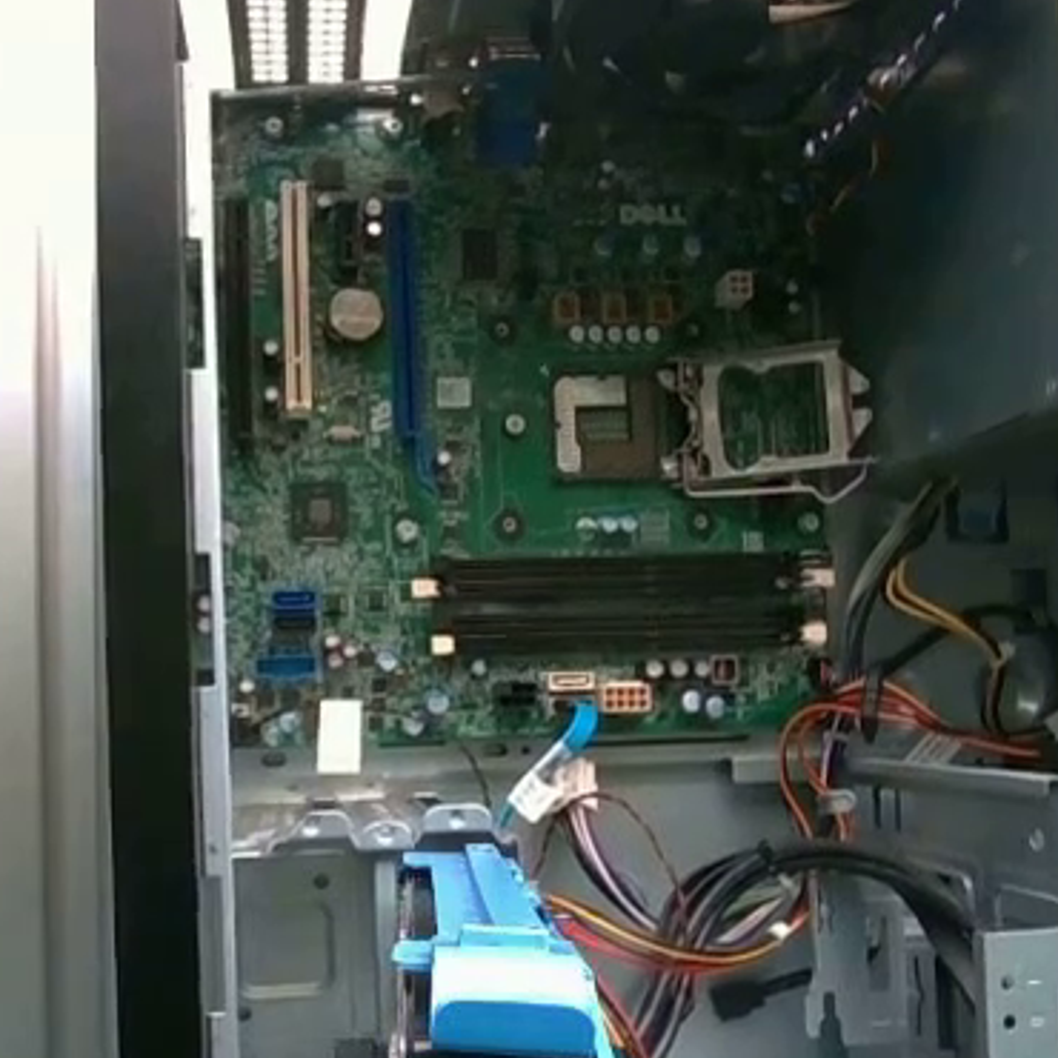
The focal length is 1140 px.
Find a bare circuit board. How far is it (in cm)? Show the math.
Pixel: (539, 396)
Endpoints: (540, 147), (540, 736)
Size in pixels = 736 − 147 = 589 px
Actual size ≈ 22.8 cm
Depth = focal length × actual size ÷ size in pixels = 1140 × 22.8 ÷ 589 = 44.1 cm
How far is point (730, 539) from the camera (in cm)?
43.8
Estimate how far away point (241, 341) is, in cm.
42.0
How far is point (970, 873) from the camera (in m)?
0.349
